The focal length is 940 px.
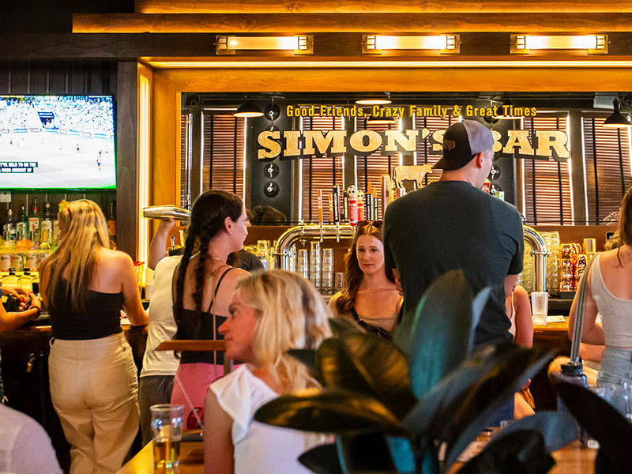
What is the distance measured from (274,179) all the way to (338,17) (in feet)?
3.73

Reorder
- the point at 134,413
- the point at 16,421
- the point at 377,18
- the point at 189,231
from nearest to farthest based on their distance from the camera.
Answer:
1. the point at 16,421
2. the point at 189,231
3. the point at 134,413
4. the point at 377,18

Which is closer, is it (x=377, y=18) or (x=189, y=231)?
(x=189, y=231)

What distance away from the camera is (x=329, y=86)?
600 cm

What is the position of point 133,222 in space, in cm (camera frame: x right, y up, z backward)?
(-106, 9, -570)

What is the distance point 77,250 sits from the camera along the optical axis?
3913mm

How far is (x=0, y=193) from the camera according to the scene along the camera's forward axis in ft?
20.2

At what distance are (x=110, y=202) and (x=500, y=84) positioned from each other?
2559 mm

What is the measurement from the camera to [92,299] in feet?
12.9

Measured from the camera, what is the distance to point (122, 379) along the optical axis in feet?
13.4

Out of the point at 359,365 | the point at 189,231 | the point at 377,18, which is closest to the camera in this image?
the point at 359,365

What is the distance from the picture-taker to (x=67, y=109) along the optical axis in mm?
5925

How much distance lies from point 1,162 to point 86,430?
243 centimetres

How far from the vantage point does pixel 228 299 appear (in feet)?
10.8

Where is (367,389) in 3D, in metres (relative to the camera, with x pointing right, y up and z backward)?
(0.03, -0.10, -0.60)

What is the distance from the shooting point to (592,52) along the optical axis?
17.3ft

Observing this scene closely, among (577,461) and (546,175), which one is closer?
(577,461)

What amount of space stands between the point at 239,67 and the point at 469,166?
3464mm

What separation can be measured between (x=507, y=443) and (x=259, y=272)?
1.59 m

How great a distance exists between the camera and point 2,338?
4.79 metres

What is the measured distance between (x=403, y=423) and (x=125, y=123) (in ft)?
17.4

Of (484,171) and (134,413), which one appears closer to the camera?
(484,171)

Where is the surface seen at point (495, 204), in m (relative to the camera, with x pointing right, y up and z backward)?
(0.54, 0.10, -2.77)
